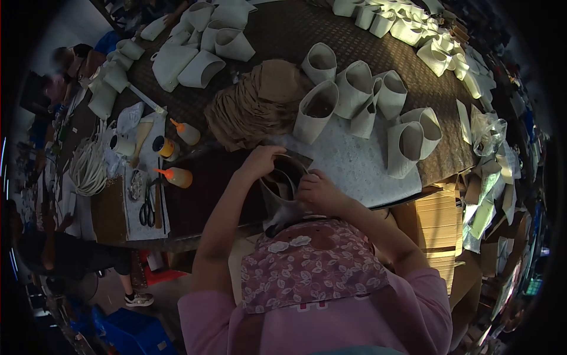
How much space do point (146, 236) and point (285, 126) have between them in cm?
75.5

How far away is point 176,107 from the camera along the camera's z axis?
690 millimetres

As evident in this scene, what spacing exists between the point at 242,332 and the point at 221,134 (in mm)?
593

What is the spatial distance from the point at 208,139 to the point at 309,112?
0.401 m

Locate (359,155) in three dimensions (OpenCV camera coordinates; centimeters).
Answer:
(29.9, -10.6, 62.8)

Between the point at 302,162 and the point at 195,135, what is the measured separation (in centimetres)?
42.5

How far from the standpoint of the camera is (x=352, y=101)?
0.513 metres

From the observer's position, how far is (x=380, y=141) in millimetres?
628

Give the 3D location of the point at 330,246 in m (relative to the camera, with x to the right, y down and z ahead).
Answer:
(0.084, 0.104, 0.279)

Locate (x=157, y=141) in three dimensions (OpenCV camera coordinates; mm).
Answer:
(-455, -156, 559)

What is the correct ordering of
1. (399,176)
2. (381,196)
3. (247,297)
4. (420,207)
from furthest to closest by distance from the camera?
(420,207) > (381,196) > (399,176) > (247,297)

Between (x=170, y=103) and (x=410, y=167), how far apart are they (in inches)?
40.92

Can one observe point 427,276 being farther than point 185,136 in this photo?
No

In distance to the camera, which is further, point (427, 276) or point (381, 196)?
point (381, 196)

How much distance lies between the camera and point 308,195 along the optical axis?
16.11 inches

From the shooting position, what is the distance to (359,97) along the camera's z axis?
492 millimetres

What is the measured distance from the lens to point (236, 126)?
579mm

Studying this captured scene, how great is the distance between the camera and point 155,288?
3.694ft

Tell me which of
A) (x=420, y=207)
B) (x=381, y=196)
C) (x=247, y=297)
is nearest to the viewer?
(x=247, y=297)

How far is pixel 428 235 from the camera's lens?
0.758 meters

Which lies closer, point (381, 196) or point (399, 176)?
point (399, 176)

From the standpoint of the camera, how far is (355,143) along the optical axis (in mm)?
634

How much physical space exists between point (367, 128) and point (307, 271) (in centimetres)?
50.1
